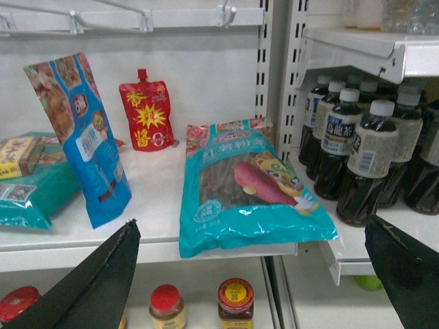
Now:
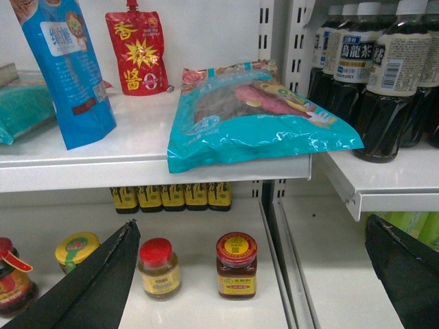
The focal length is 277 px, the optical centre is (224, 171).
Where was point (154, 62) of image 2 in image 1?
[161, 122]
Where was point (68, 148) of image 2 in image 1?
[93, 227]
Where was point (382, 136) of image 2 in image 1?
[360, 206]
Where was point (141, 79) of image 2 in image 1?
[150, 137]
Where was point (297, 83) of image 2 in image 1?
[290, 134]
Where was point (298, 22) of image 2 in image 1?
[291, 84]
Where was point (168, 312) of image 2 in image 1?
out of view
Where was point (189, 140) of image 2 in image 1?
[196, 227]
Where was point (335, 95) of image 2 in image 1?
[323, 161]
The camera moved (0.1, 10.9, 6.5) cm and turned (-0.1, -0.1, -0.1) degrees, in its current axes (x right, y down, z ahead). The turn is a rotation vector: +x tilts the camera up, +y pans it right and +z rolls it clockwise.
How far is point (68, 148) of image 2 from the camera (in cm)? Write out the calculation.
In image 1: (93, 227)
Lens distortion: small
With the camera's turn undone = (93, 227) rotated by (0.1, 0.1, 0.1) degrees = (94, 226)
Disparity in y = 226 - 148 = 78 px
Pixels from centre = 226 - 171 = 55 px
Depth = (focal length * move down - pixels from centre * move ahead) / disparity = (277 * 10.9 - 55 * 6.5) / 78 = (3019.3 - 357.5) / 78 = 2661.8 / 78 = 34.1 cm
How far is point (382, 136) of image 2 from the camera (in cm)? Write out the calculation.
In image 1: (360, 206)
Lens distortion: small
With the camera's turn undone = (360, 206) rotated by (0.1, 0.1, 0.1) degrees = (361, 206)
Disparity in y = 206 - 136 = 70 px
Pixels from centre = 206 - 171 = 35 px
Depth = (focal length * move down - pixels from centre * move ahead) / disparity = (277 * 10.9 - 35 * 6.5) / 70 = (3019.3 - 227.5) / 70 = 2791.8 / 70 = 39.9 cm
